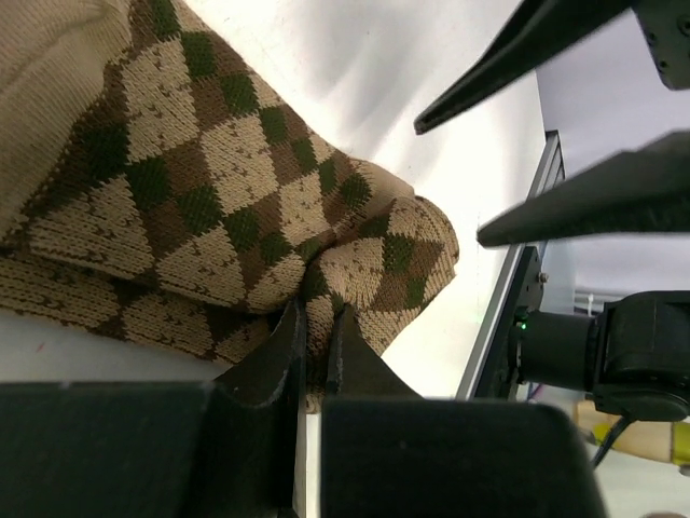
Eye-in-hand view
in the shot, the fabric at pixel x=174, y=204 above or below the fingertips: Above.
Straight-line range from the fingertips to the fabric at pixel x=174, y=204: 0.06 metres.
